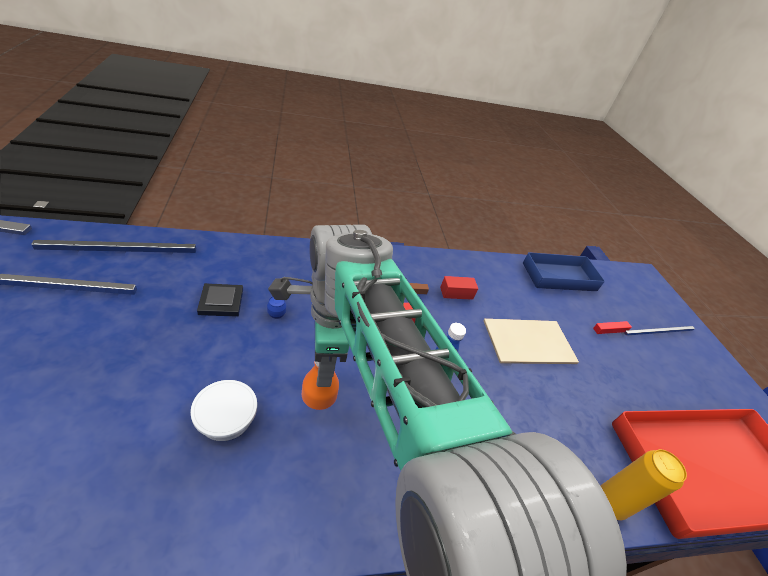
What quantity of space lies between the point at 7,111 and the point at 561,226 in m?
4.22

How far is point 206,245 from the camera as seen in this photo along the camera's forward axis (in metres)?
1.12

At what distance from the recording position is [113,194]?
2483 millimetres

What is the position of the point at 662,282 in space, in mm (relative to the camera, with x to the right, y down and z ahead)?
(959, -19, 1414)

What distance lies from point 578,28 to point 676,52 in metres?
1.08

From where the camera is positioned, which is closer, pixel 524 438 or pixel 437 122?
pixel 524 438

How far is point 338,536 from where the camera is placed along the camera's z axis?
67.6 centimetres

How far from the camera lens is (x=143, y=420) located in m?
0.75

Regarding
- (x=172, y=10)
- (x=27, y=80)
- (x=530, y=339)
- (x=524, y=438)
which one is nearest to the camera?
(x=524, y=438)

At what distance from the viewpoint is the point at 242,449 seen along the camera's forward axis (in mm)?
747

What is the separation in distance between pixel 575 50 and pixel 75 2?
212.23 inches

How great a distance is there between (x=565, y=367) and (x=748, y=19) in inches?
191.33

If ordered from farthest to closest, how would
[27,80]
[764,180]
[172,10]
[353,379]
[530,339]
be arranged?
[172,10] → [764,180] → [27,80] → [530,339] → [353,379]

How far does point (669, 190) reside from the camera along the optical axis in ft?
13.96

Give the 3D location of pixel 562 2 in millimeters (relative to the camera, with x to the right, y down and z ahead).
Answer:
(1974, -3158, 4542)

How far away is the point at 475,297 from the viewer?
1172mm

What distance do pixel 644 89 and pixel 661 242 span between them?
2667 millimetres

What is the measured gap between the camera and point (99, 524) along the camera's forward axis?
0.63 m

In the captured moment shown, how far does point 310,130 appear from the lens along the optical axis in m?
3.67

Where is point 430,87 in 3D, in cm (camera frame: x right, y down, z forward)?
(56.7, -244.5, 500.8)

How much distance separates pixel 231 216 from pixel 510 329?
2049 millimetres

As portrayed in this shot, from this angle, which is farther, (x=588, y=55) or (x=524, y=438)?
(x=588, y=55)

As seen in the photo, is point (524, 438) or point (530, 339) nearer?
point (524, 438)
